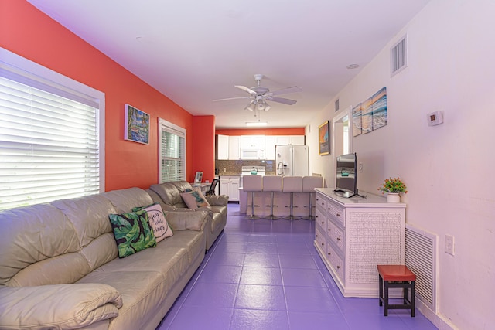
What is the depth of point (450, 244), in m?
1.812
